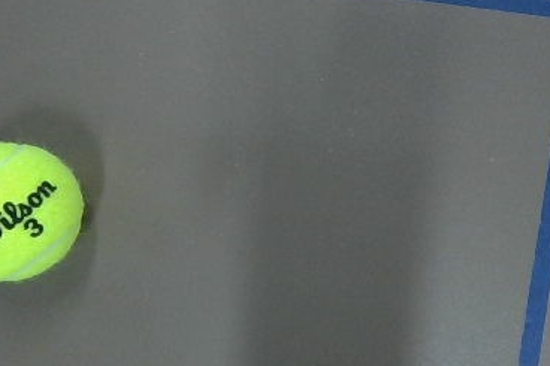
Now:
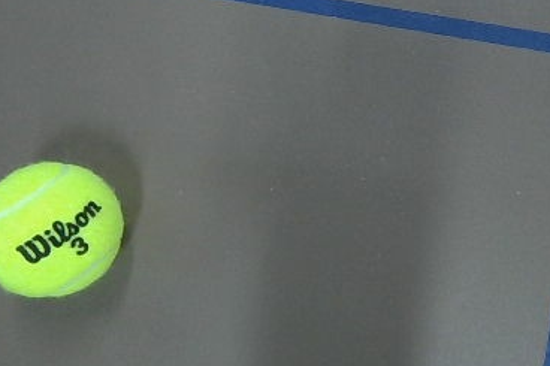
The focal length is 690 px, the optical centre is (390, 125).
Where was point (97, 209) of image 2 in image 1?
[52, 190]
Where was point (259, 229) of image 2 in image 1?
[225, 206]
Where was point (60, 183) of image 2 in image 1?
[11, 163]
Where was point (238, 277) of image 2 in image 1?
[205, 256]
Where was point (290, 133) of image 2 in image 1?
[255, 106]
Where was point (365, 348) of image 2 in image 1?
[338, 326]
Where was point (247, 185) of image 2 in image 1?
[211, 161]
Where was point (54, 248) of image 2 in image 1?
[6, 230]
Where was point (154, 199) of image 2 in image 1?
[116, 178]
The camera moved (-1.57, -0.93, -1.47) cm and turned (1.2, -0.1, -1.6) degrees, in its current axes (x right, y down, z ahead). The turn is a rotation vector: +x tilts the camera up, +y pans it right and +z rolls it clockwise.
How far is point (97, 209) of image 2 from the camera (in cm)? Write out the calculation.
Match in image 1: (52, 190)
Lens distortion: small
Corrected for the turn = (52, 190) rotated by (-1.2, 0.1, 1.6) degrees = (51, 195)
Disparity in x = 51 - 97 = -46 px
Pixels from centre = 51 - 390 = -339 px
Depth = (focal length * move right - pixels from centre * move ahead) / disparity = (690 * (-1.57) - (-339) * (-1.47)) / (-46) = (-1083.3 - 498.33) / (-46) = -1581.63 / (-46) = 34.4 cm
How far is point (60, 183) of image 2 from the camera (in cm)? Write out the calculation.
Match in image 1: (11, 163)
Lens distortion: small
Corrected for the turn = (11, 163) rotated by (-1.2, 0.1, 1.6) degrees = (11, 167)
Disparity in x = 11 - 60 = -49 px
Pixels from centre = 11 - 390 = -379 px
Depth = (focal length * move right - pixels from centre * move ahead) / disparity = (690 * (-1.57) - (-379) * (-1.47)) / (-49) = (-1083.3 - 557.13) / (-49) = -1640.43 / (-49) = 33.5 cm
